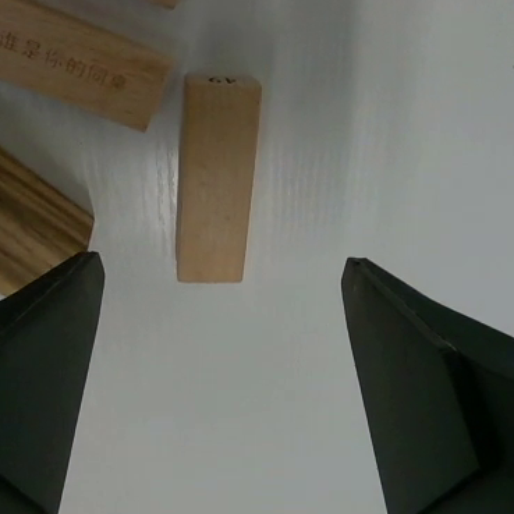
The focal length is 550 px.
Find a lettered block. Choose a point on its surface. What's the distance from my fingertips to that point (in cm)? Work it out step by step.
Where the fingertips would meet: at (217, 276), depth ≈ 14.9 cm
Lettered block: at (222, 106), depth ≈ 17.3 cm
Forward = object depth − fingertip depth = 17.3 − 14.9 = 2.4 cm
Right of the fingertips ≈ 0.1 cm
Down from the fingertips ≈ -5.0 cm
Straight-line distance = √(forward² + right² + down²) = √(2.4² + 0.1² + (-5.0)²) = 5.5 cm
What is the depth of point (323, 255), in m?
0.221
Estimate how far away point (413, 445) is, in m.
0.100
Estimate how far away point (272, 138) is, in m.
0.198
